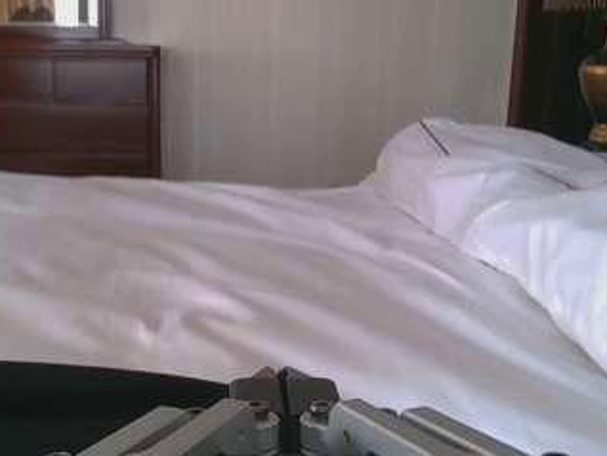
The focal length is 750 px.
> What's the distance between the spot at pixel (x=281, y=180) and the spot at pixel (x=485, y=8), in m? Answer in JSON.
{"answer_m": 1.18}
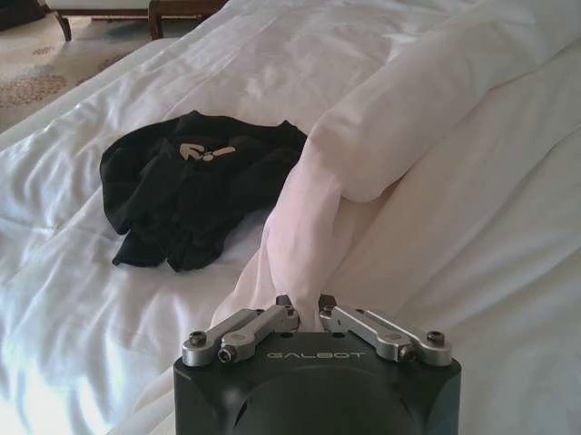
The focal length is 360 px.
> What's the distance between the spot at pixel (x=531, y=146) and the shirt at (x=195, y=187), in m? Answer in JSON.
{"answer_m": 0.37}
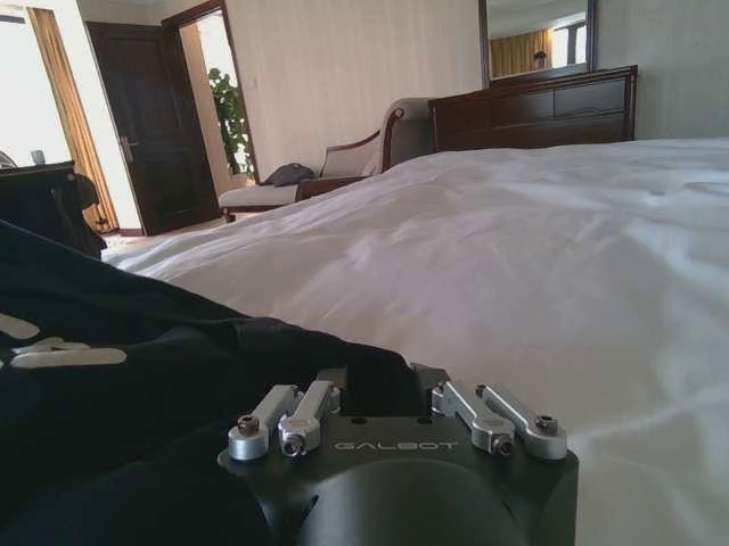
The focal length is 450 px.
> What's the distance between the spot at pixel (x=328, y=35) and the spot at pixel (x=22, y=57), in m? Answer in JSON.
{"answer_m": 3.13}
